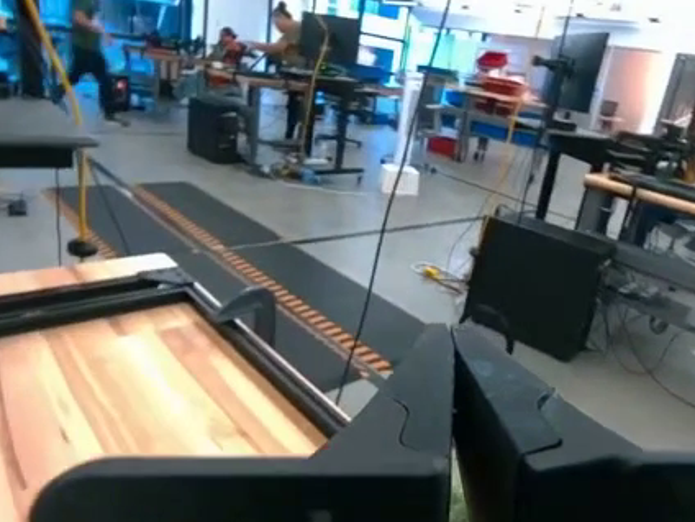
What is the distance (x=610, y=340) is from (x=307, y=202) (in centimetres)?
248.9

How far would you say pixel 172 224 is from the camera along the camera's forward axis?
3.458 metres

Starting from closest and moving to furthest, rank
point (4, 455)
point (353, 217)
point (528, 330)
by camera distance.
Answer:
point (4, 455) < point (528, 330) < point (353, 217)

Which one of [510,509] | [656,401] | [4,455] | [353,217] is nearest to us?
[510,509]

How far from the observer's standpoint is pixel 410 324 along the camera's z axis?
263.5 cm

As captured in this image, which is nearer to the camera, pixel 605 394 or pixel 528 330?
pixel 605 394

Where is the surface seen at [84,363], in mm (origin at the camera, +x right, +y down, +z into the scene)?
(-291, 114, 625)

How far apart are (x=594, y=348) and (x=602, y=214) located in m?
0.707

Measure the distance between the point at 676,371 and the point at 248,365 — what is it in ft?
8.341

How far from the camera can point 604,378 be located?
7.701 ft

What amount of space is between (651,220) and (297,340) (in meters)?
1.971

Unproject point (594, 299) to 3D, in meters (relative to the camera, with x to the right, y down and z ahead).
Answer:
(1.146, 0.179, 2.351)

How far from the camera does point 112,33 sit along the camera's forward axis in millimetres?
5028

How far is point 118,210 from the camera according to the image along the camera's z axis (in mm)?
3547

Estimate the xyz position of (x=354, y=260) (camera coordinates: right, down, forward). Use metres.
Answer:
(0.057, -0.007, 3.292)

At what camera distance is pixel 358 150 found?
231.13 inches

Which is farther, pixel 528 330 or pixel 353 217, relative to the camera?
pixel 353 217

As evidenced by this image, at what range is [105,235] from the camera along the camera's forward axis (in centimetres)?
316.9

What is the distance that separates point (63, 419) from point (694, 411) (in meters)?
2.469

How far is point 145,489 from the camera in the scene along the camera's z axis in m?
0.036

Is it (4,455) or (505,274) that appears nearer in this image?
(4,455)

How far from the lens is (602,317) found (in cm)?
262.5

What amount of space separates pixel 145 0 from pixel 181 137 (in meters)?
1.327
